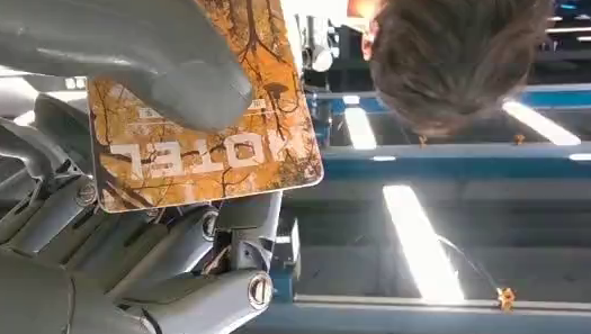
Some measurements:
How far into the scene is pixel <325, 316>, counting from the camera (feet)?
7.8 feet

How far from the camera would you say pixel <493, 325> is (feet)?
7.8 feet

What depth would a depth sensor at the camera report for pixel <421, 324> (feet)?
7.8 feet

Please report the distance between the lens and pixel <318, 57>. In feet, please.
6.7 feet

I'm wondering how far pixel <318, 57> is from pixel <493, 325>. In feet, please.
4.9 feet

